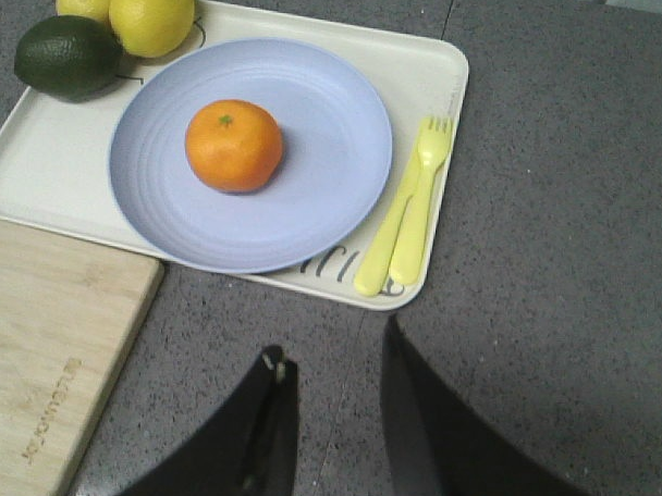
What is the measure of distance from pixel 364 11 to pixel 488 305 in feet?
1.014

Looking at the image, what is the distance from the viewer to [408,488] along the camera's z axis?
90 mm

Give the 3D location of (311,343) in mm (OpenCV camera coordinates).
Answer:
(-14, 69, 391)

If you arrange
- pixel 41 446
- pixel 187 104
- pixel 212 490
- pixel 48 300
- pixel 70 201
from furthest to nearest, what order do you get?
pixel 187 104 > pixel 70 201 > pixel 48 300 > pixel 41 446 > pixel 212 490

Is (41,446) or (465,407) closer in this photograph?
(465,407)

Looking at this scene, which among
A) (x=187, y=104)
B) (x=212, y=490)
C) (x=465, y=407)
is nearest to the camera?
(x=212, y=490)

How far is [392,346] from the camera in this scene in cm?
10.9

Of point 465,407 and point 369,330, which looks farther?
point 369,330

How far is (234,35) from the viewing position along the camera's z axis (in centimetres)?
50.9

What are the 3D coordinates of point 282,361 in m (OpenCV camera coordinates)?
(-0.009, 0.022, 0.103)

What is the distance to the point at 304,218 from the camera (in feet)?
1.404

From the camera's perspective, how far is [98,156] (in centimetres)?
46.0

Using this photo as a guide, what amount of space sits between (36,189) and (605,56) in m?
0.514

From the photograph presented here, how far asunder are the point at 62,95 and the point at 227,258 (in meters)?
0.215

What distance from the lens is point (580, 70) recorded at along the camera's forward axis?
485mm

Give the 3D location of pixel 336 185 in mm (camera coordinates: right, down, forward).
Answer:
(5, -52, 440)

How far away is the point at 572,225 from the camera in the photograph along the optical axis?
42.3cm

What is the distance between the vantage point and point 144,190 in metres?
0.436

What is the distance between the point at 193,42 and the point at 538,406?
1.403 feet

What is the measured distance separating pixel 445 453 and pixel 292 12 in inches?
20.41

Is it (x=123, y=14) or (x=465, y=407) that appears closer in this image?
(x=465, y=407)

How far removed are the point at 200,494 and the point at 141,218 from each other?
374mm

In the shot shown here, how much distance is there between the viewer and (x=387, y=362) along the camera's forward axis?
0.375 feet
